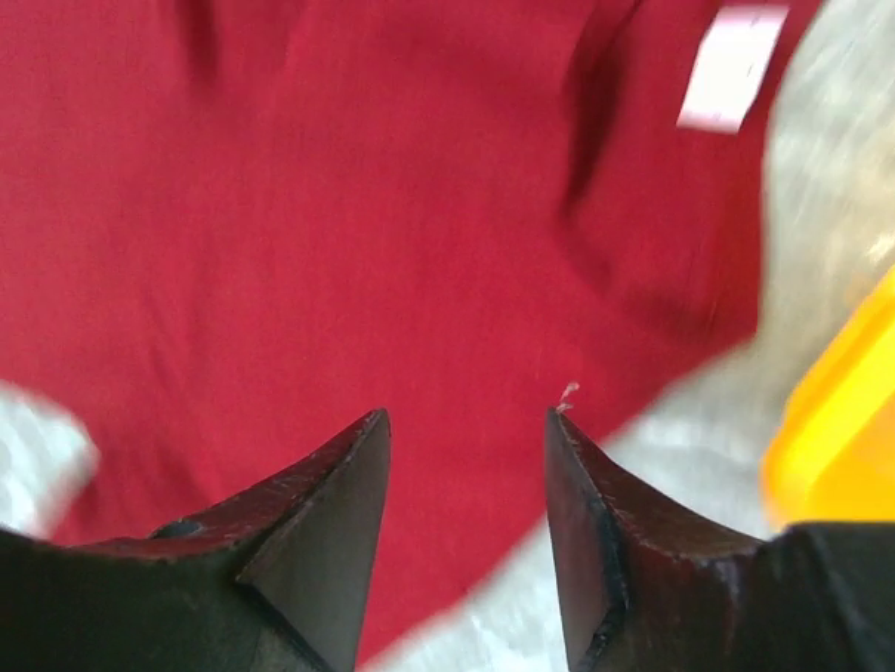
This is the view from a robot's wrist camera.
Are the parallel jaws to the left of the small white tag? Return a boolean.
True
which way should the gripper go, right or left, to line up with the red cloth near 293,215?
Left.
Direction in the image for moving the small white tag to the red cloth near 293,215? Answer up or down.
Down.
